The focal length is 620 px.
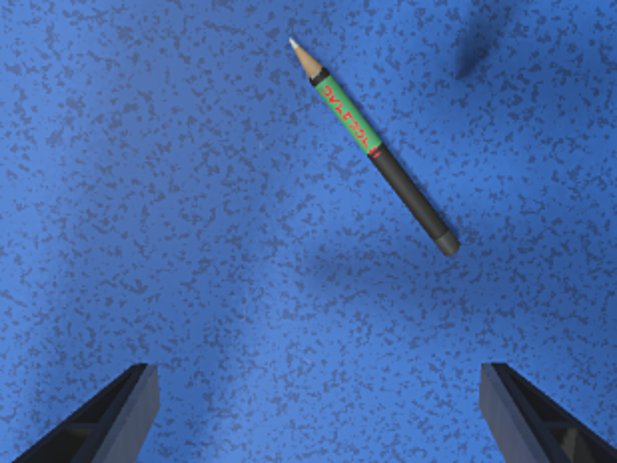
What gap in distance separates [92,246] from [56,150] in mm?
35

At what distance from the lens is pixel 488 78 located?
211 millimetres

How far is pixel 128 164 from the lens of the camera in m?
0.21

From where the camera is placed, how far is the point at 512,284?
8.94 inches

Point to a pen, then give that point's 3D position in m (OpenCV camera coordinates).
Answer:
(378, 152), at (0.024, -0.026, 0.208)

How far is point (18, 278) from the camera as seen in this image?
220 mm

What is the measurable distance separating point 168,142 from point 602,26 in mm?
151

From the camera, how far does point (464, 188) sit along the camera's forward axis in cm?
21.9

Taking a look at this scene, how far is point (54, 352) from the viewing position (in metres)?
0.23

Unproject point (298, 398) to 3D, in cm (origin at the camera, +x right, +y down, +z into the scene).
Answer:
(-0.4, 6.4, 23.4)

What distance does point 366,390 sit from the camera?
0.769 ft

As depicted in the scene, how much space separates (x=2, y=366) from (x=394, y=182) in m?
0.16

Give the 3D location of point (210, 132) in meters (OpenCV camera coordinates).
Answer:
(-0.033, -0.034, 0.211)

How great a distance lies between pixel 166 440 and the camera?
9.30 inches
